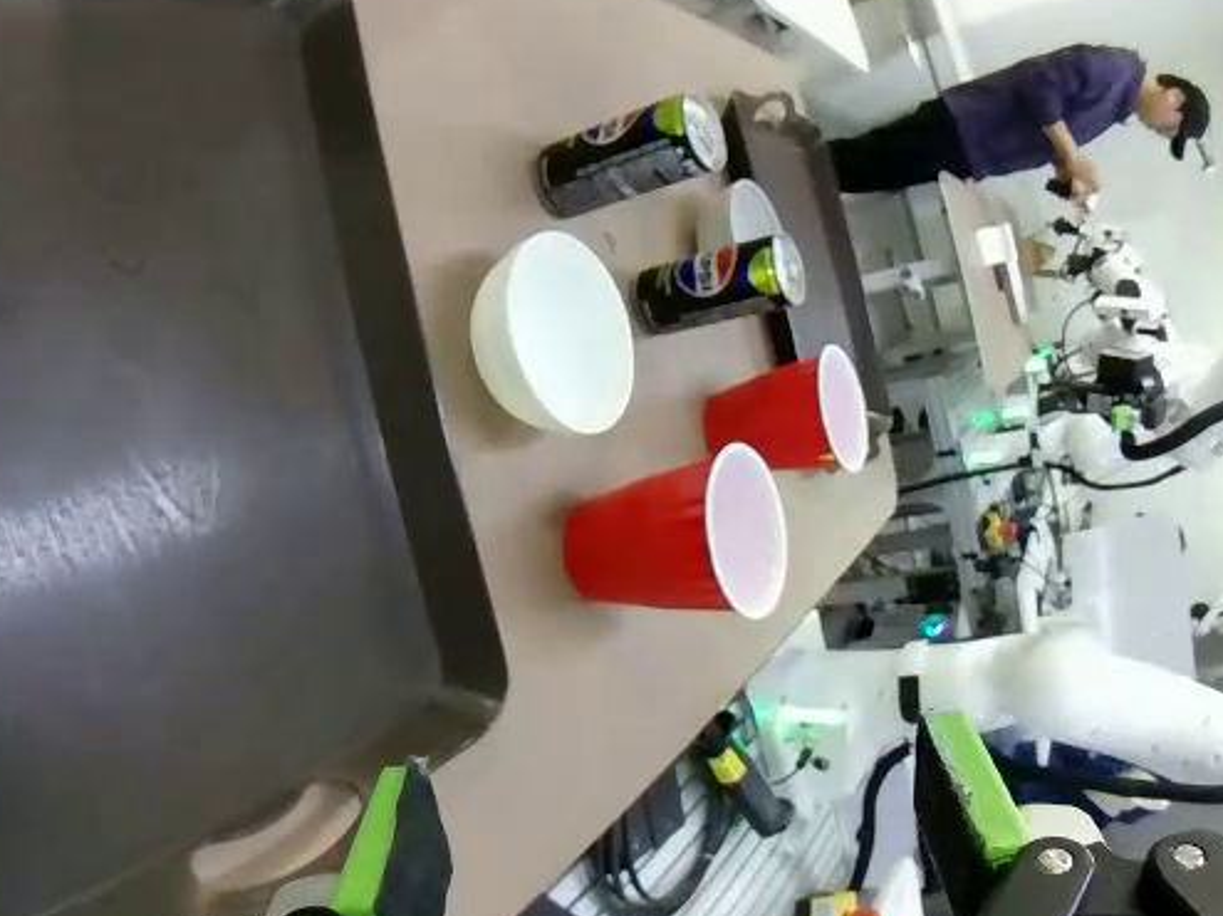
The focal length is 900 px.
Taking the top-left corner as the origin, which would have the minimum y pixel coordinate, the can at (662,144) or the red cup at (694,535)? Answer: The can
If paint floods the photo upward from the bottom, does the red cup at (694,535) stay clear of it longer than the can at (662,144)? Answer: No
